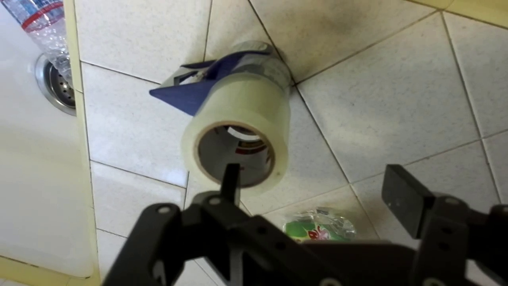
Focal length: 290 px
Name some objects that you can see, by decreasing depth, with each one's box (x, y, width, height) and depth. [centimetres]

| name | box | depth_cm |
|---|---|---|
| white sink | [0, 6, 93, 271] | 51.6 |
| metal sink drain | [35, 55, 41, 61] | 49.8 |
| clear plastic bottle | [0, 0, 72, 86] | 37.7 |
| green plastic package | [283, 207, 73, 35] | 27.7 |
| clear packing tape roll | [181, 72, 109, 124] | 14.2 |

